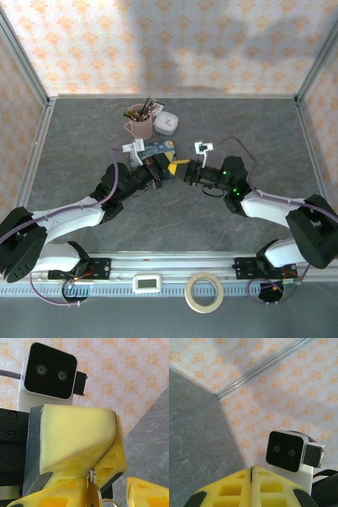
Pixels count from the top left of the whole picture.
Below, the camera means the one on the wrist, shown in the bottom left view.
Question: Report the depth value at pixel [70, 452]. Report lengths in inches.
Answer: 3.0 in

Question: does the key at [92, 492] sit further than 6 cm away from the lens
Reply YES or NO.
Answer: YES

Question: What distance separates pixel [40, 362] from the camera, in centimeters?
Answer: 15.1 cm

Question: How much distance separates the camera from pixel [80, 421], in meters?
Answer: 0.081 m

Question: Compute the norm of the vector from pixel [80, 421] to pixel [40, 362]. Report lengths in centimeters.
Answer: 9.3 cm

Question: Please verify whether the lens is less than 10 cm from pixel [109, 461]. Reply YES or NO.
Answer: YES

